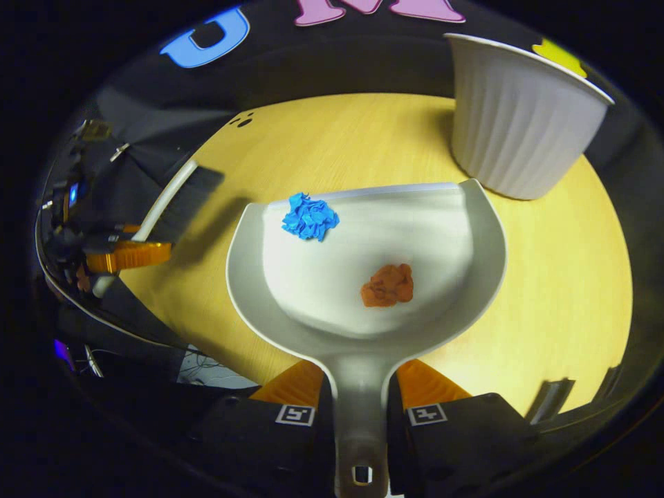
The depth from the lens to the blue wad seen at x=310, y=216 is 7.2 inches.
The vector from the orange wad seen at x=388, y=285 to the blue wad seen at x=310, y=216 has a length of 3.5 inches.
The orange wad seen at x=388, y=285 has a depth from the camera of 6.1 inches.
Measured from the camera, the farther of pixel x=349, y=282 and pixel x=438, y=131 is pixel x=438, y=131.
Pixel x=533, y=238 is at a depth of 5.9 inches.
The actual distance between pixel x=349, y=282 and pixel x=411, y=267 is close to 1.9 inches.
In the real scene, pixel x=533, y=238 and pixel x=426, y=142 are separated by 7.6 inches, point to point.
